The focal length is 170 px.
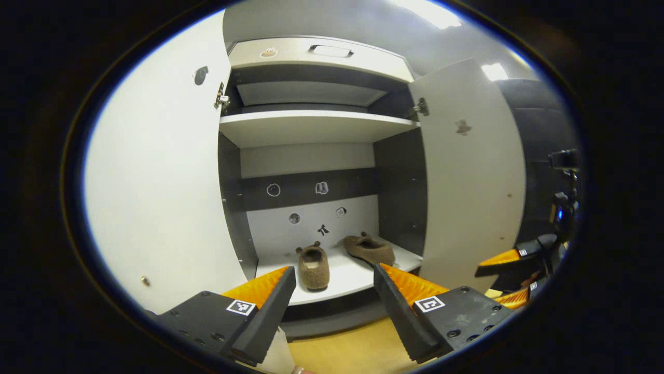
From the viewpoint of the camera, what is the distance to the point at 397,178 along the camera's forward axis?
51.5cm

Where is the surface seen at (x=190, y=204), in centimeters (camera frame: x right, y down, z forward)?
(-15.6, 1.8, 13.5)

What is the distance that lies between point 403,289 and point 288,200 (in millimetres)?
495

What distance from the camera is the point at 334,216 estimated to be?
59.4 centimetres

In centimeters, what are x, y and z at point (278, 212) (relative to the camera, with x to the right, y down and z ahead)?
(-17.8, 8.3, 53.5)

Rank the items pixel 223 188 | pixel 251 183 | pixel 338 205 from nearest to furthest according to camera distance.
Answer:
pixel 223 188
pixel 251 183
pixel 338 205

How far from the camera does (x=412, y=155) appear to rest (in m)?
0.43

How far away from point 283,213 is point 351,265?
29.5 cm

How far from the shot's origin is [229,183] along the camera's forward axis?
33.9 cm

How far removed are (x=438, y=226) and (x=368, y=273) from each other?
239 millimetres

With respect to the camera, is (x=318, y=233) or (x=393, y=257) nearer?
(x=393, y=257)

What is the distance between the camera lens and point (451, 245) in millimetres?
307

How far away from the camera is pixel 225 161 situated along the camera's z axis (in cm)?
32.4

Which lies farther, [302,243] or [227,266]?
[302,243]

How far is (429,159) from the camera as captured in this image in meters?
0.37

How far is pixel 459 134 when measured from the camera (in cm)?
26.6

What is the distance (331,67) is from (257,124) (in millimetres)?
250

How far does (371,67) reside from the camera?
0.32 m

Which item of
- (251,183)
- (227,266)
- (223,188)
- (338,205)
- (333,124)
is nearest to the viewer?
(227,266)

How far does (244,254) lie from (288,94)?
56.2 centimetres

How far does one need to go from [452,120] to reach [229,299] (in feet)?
1.56

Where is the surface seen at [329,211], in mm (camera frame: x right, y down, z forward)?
(-5, 86, 588)
